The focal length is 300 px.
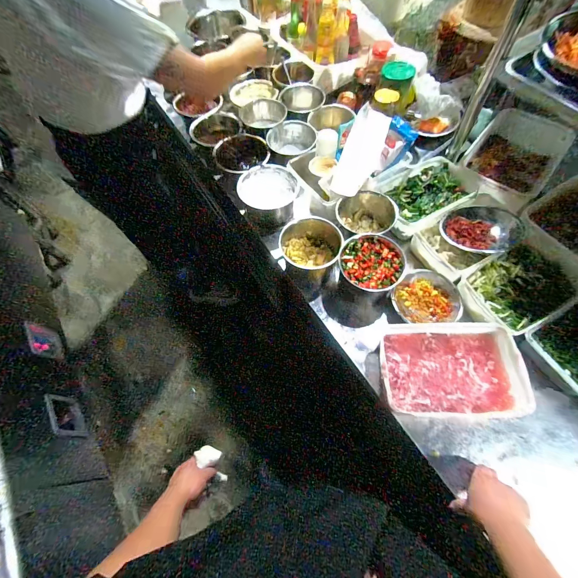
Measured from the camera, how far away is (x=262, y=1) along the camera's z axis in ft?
4.005

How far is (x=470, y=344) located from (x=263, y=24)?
1429mm

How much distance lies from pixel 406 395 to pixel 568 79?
0.747 meters

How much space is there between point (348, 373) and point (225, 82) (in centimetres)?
107.6

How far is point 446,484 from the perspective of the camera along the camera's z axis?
1.972 ft

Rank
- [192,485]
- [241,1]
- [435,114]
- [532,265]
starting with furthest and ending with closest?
[241,1] → [435,114] → [532,265] → [192,485]

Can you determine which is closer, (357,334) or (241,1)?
(357,334)

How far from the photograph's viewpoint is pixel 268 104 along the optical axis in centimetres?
104.0

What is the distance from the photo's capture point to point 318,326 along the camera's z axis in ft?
2.545

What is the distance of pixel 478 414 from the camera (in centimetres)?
63.7

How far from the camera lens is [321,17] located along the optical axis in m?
1.038

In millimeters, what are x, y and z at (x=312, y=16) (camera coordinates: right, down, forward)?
(89, -1011, 1107)

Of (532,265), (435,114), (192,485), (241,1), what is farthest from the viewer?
(241,1)

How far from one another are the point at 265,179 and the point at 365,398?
26.30 inches

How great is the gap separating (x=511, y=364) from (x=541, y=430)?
16.4 centimetres

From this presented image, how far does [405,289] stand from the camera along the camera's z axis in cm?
78.5

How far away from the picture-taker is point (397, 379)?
0.658 meters

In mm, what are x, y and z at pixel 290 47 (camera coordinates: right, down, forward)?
(6, -954, 1181)

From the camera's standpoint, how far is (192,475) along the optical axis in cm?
58.1

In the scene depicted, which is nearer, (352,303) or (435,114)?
(352,303)

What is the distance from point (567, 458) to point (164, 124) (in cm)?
128.0

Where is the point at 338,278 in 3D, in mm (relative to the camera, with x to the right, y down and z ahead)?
(133, -27, 802)

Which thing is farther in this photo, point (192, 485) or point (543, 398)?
point (543, 398)
